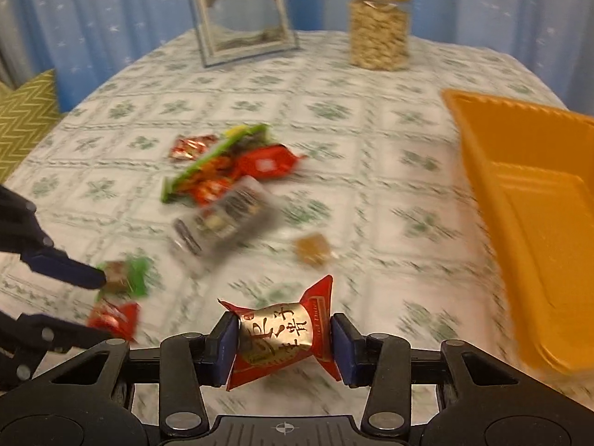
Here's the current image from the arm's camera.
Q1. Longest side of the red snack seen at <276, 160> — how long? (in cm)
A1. 5.4 centimeters

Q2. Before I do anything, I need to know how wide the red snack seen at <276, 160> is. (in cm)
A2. 2.6 centimeters

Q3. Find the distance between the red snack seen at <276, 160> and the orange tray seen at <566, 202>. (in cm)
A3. 28.0 centimeters

